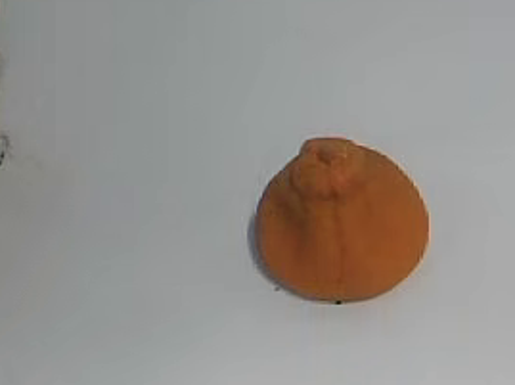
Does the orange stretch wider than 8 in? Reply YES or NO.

NO.

